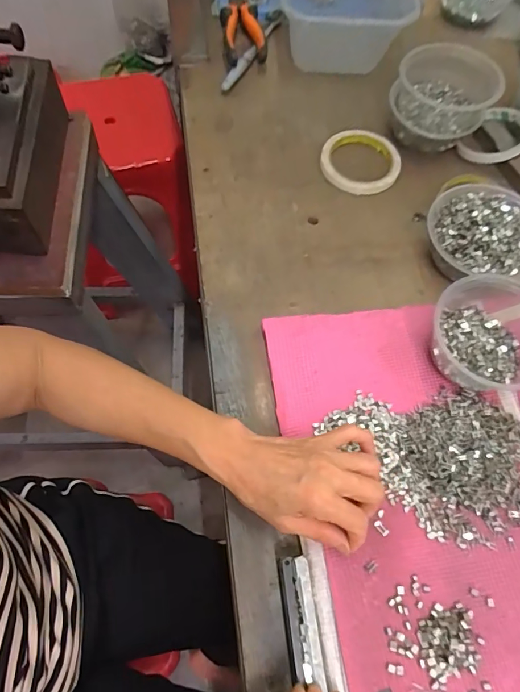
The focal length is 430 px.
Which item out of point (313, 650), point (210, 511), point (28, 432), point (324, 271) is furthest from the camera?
point (210, 511)

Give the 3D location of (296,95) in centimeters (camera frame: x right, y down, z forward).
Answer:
(4.8, -34.7, 65.8)

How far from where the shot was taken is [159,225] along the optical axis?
110.4cm

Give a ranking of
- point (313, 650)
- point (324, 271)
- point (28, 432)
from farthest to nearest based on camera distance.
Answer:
point (28, 432), point (324, 271), point (313, 650)

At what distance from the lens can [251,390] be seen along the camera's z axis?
17.23 inches

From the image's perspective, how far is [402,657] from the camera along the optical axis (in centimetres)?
32.7

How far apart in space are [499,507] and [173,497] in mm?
826

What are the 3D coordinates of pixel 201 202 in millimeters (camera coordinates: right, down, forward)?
(-72, -169, 537)

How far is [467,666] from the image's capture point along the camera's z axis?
32.7 centimetres

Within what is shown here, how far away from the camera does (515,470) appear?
1.328 feet

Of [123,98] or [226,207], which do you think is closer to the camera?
[226,207]

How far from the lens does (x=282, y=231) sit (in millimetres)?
525

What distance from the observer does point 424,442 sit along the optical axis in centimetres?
40.4

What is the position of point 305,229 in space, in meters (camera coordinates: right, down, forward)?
(0.052, -0.134, 0.533)

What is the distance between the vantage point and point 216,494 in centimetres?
105.9

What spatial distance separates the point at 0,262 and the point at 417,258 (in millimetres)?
494

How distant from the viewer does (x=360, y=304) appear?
486 mm

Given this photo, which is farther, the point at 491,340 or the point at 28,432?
the point at 28,432

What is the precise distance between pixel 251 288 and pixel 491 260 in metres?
0.243

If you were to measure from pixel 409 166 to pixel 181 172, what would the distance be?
0.544 meters

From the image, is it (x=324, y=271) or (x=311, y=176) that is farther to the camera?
(x=311, y=176)

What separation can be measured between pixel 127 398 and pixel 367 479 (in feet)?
0.685

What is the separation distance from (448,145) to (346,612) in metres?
0.543
